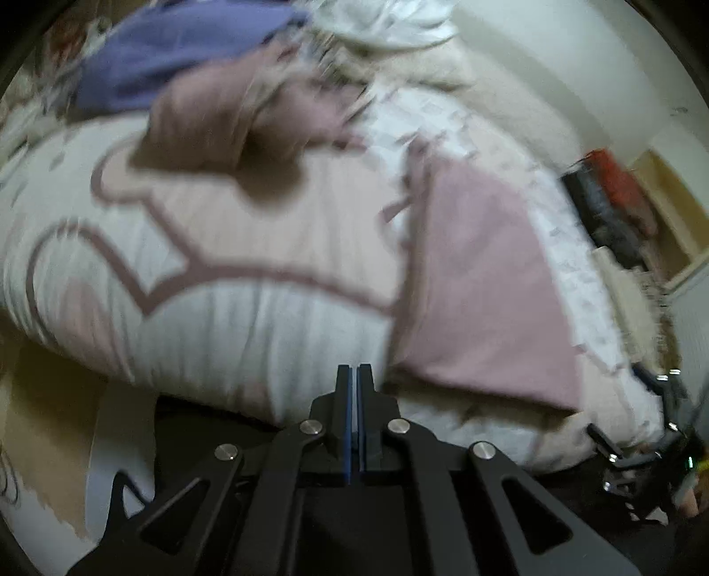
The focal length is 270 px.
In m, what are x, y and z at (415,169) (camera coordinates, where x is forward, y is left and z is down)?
(0.265, -0.070, -0.145)

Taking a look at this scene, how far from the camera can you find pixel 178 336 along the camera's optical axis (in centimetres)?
12.4

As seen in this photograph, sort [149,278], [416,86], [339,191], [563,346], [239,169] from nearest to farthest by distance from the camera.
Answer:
[149,278] → [239,169] → [339,191] → [563,346] → [416,86]

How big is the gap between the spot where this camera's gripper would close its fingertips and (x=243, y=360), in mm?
57

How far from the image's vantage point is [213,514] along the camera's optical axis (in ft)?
0.13

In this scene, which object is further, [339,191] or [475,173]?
[475,173]

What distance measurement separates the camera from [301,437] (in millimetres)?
71

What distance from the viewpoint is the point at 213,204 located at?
0.14m

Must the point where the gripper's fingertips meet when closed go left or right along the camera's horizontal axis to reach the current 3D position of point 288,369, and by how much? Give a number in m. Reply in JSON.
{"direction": "left", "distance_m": 0.033}

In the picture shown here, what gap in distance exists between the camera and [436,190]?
26.4 centimetres

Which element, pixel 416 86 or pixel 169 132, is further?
pixel 416 86

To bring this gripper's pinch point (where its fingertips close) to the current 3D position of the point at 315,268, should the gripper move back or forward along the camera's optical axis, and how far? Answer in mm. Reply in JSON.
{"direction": "forward", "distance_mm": 23}

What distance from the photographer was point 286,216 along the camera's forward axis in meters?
0.16

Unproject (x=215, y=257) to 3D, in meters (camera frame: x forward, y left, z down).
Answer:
(0.134, 0.074, -0.024)

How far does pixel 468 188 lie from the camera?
11.14 inches

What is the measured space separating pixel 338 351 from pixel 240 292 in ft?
0.20

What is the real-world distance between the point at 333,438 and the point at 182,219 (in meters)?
0.14

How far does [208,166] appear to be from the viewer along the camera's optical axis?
0.507 ft

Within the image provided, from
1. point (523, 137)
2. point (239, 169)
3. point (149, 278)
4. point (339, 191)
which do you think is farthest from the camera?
point (523, 137)

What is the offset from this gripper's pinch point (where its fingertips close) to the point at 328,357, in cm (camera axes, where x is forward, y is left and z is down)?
(1.1, 1.2, -0.5)

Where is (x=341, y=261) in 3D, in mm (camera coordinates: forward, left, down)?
(163, 6, -25)

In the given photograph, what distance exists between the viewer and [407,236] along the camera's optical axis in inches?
8.13

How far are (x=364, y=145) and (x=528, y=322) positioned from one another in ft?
0.86

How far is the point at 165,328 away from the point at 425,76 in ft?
2.75

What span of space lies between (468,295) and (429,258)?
0.144 feet

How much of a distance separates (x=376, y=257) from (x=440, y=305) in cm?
5.6
